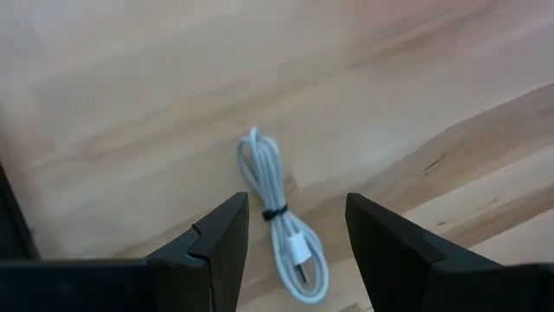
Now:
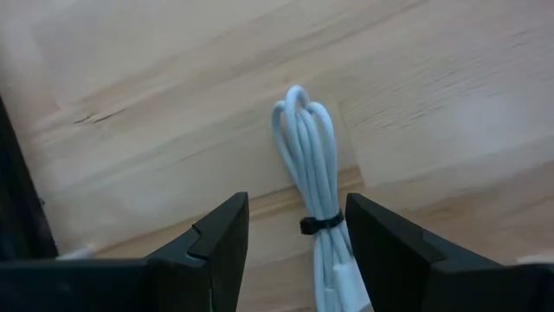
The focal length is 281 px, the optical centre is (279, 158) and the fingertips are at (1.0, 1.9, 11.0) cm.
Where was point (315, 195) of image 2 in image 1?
[271, 196]
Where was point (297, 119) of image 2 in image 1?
[257, 148]
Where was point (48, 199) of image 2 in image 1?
[38, 229]
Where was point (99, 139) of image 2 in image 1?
[92, 171]
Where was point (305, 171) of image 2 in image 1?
[264, 181]
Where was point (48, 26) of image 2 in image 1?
[46, 87]
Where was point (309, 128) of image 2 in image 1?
[265, 153]
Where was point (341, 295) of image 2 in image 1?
[292, 255]
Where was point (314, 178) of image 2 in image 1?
[270, 185]
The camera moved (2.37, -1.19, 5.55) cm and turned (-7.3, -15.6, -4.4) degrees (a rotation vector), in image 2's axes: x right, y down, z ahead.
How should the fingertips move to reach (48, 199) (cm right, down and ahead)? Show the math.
In image 1: (38, 229)
Lens distortion: small
Corrected for the turn = (38, 229) rotated by (7.3, 15.6, 4.4) degrees = (148, 171)
Parallax in x = 148 - 48 = 100 px
Pixels from centre = 148 - 279 = -131 px
Depth = (focal length * move right - pixels from centre * move ahead) / parallax = (281 * 2.37 - (-131) * 5.55) / 100 = (665.97 - (-727.05)) / 100 = 1393.02 / 100 = 13.9 cm
Right of the camera: about -11.6 cm
Down from the camera: about 2.1 cm
From the fingertips = (right, down, depth) - fingertips = (-11.6, 2.1, 13.9) - (1.0, 1.9, 11.0) = (-12.6, 0.2, 2.9) cm
Would the fingertips close on that exact spot? no
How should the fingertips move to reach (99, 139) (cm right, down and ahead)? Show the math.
In image 1: (92, 171)
Lens distortion: small
Corrected for the turn = (92, 171) rotated by (7.3, 15.6, 4.4) degrees = (188, 126)
Parallax in x = 188 - 99 = 89 px
Pixels from centre = 188 - 279 = -91 px
Depth = (focal length * move right - pixels from centre * move ahead) / parallax = (281 * 2.37 - (-91) * 5.55) / 89 = (665.97 - (-505.05)) / 89 = 1171.02 / 89 = 13.2 cm
Right of the camera = (x - centre x) * depth / focal length = (99 - 279) * 13.2 / 281 = -8.5 cm
Down from the camera = (y - centre y) * depth / focal length = (139 - 158) * 13.2 / 281 = -0.9 cm
From the fingertips = (right, down, depth) - fingertips = (-8.5, -0.9, 13.2) - (1.0, 1.9, 11.0) = (-9.5, -2.8, 2.2) cm
Would the fingertips close on that exact spot? no
